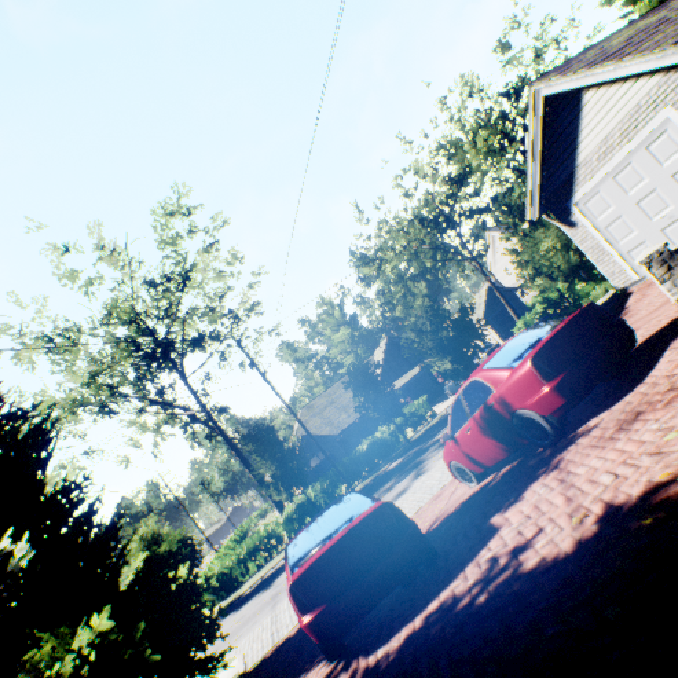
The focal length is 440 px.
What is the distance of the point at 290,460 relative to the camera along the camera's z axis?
960 inches

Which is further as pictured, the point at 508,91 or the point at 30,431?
the point at 508,91

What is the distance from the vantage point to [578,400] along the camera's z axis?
5569 millimetres

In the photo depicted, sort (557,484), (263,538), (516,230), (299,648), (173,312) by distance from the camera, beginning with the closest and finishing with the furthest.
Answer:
(557,484)
(299,648)
(516,230)
(263,538)
(173,312)

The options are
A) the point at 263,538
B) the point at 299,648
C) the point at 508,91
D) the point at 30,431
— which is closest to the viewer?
the point at 299,648

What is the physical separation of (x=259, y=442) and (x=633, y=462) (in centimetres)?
2252

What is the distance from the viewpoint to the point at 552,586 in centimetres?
305

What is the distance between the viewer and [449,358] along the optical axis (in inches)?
713

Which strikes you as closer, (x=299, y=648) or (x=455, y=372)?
(x=299, y=648)

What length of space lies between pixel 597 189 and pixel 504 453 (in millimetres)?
8875

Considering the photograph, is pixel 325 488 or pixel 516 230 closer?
pixel 516 230

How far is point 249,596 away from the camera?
2081 cm

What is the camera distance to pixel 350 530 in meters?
5.27

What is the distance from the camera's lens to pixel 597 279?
17875 millimetres

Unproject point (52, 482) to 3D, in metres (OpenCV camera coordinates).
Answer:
(-7.99, 4.05, 12.25)

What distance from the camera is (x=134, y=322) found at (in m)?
27.5

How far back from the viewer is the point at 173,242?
91.9ft

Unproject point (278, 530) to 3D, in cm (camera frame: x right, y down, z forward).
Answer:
(-387, 1241, 2757)

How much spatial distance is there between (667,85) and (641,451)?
9866mm

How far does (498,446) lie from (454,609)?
3.71 meters

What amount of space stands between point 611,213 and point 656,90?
10.2ft

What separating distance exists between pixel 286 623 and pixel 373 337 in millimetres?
65866

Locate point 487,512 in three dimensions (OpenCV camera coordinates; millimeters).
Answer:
(2072, 2424, 5883)
